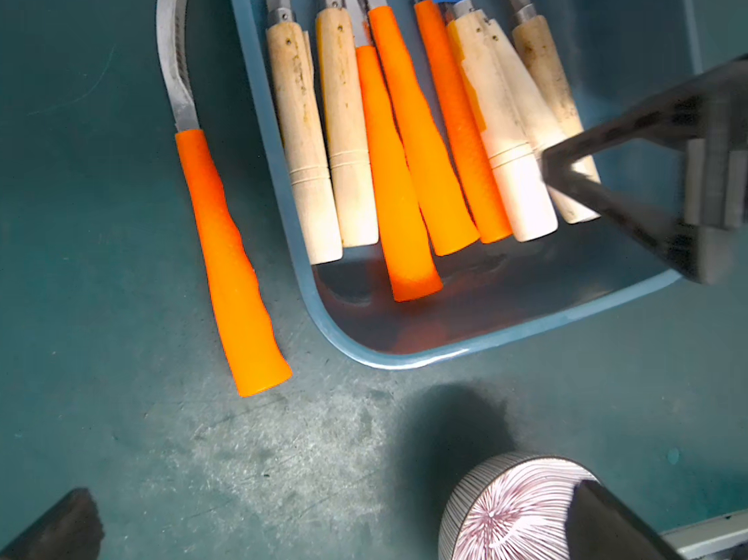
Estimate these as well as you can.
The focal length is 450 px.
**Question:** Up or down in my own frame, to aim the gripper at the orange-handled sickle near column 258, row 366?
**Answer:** down

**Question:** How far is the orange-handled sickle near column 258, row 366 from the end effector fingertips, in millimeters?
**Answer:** 161 millimeters

